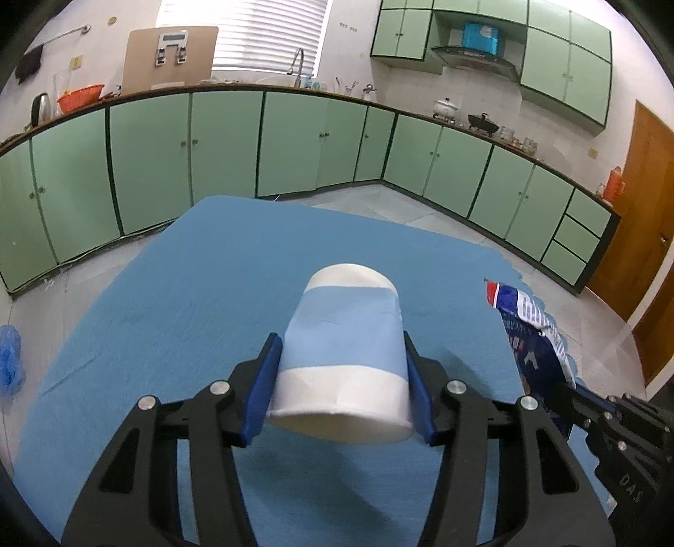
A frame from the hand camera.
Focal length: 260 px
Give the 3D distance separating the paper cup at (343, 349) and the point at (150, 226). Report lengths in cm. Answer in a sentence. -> A straight line from the paper cup at (343, 349) to the point at (150, 226) would be 147.4 cm long.
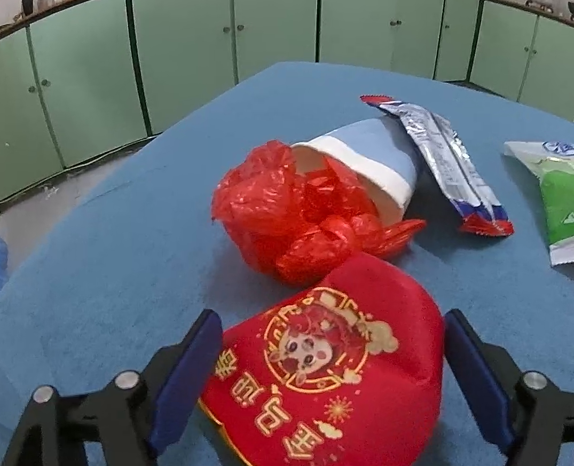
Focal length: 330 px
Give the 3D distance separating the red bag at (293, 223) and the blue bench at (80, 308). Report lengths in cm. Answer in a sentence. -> A straight line from the red bag at (293, 223) to the blue bench at (80, 308) would be 13.1 cm long.
